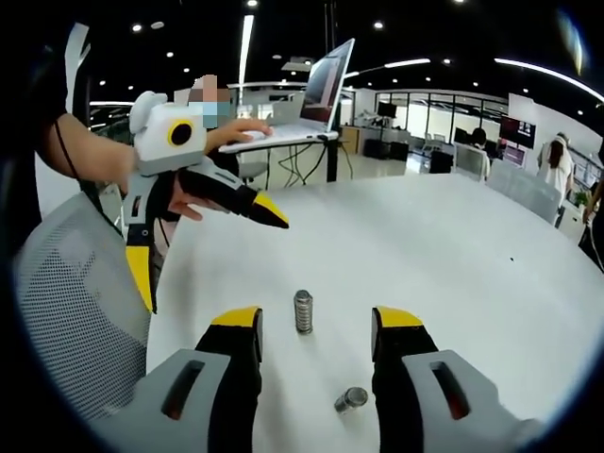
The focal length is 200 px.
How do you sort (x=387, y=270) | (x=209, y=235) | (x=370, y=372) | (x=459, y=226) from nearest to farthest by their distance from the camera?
(x=370, y=372)
(x=387, y=270)
(x=209, y=235)
(x=459, y=226)

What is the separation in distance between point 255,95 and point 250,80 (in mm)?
557

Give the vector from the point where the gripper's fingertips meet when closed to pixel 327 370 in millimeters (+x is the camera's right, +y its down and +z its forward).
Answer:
(12, 72, 19)

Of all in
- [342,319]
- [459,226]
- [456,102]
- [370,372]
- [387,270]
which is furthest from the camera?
[456,102]

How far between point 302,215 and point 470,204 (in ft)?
1.825

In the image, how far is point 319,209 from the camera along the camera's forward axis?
436 millimetres

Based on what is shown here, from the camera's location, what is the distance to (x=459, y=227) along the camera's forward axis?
0.370 meters

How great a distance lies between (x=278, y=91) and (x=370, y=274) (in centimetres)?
605.6

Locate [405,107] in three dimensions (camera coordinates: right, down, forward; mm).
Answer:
(2871, -3502, 4824)

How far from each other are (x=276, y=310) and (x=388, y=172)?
3.937 m

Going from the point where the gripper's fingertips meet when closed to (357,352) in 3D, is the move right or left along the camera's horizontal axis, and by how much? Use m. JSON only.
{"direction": "right", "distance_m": 0.041}

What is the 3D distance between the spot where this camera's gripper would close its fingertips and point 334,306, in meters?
0.097

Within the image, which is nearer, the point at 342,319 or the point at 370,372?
the point at 370,372

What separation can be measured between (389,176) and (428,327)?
61.5 cm

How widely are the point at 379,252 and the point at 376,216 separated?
12.7 centimetres

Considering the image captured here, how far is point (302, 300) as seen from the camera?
161 millimetres

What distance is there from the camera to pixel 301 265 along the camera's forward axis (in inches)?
10.87

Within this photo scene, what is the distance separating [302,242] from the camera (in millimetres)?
328

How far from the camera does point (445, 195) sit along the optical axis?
1.825 ft

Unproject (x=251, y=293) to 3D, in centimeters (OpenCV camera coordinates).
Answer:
(-7.3, 8.7, 22.8)

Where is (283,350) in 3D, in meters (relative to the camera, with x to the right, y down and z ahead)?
(-0.026, 0.123, 0.163)

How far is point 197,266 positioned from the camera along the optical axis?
0.865 ft

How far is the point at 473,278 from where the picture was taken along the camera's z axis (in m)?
0.229

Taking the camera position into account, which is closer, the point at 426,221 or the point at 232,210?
the point at 232,210

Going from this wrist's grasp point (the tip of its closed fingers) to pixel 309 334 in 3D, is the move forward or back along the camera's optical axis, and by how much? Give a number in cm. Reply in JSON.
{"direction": "forward", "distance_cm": 5.6}

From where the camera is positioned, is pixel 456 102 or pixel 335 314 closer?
pixel 335 314

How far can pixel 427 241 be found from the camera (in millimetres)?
327
